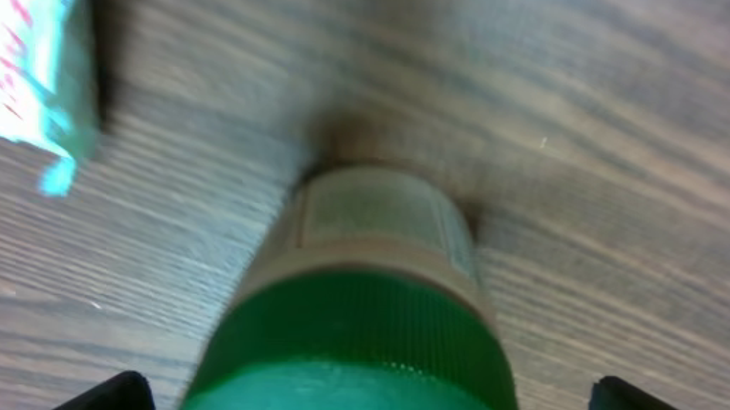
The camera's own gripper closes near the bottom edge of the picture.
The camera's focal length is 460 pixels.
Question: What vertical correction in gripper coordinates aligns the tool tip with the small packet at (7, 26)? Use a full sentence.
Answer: In gripper coordinates, the vertical correction needed to align with the small packet at (7, 26) is 0.070 m up.

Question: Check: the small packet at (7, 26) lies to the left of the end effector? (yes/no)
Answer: Yes.

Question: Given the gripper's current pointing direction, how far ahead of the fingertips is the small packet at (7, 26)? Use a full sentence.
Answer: The along-axis distance from the fingertips to the small packet at (7, 26) works out to 0.037 m.

